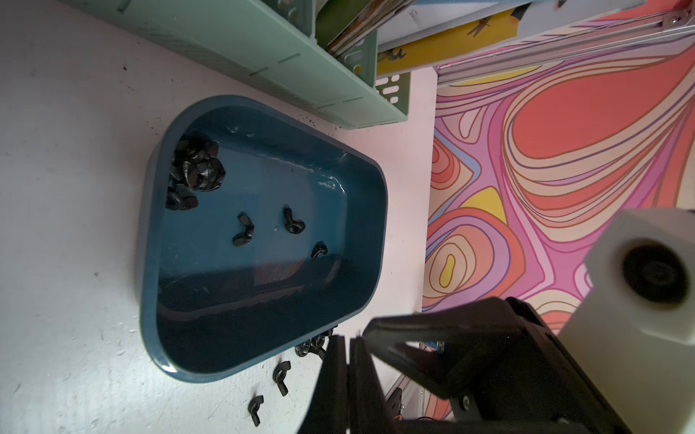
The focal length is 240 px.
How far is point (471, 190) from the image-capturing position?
0.660 meters

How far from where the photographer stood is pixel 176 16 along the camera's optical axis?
13.4 centimetres

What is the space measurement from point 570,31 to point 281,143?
0.682m

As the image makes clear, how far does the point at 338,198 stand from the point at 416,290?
1.327ft

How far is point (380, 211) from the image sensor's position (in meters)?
0.313

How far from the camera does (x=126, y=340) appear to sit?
0.529 ft

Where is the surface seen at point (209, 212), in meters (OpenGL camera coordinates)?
(-0.112, 0.000, -0.195)

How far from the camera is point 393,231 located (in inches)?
19.08

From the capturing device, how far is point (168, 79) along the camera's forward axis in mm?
168

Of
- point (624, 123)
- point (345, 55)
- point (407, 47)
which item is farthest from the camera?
point (624, 123)

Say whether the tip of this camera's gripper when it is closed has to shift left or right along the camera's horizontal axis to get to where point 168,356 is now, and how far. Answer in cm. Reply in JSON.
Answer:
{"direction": "left", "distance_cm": 9.4}

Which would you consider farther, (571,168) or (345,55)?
(571,168)

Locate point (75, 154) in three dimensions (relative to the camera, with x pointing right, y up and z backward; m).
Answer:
(-0.154, 0.031, -0.137)

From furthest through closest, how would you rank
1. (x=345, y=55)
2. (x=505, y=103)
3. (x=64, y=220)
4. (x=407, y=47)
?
(x=505, y=103) → (x=407, y=47) → (x=345, y=55) → (x=64, y=220)

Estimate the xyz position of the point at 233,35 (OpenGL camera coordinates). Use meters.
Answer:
(-0.070, 0.102, -0.148)

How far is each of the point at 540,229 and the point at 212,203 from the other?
2.223 feet

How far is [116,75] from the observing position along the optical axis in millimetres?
147

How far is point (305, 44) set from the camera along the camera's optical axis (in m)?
0.153

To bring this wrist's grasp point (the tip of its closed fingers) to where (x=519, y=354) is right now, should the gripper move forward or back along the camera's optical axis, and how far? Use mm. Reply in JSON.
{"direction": "forward", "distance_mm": 34}

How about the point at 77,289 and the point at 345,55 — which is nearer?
the point at 77,289

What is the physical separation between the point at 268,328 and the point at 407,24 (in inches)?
11.52

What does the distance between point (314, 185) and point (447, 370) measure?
0.694 feet

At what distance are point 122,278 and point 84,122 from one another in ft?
0.295

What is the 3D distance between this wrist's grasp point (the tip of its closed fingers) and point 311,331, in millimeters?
136

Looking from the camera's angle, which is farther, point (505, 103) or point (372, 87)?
point (505, 103)

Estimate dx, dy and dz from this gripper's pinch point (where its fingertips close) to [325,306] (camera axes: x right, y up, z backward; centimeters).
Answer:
(-2.6, -4.8, -17.8)

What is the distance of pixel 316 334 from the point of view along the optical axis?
22.4 cm
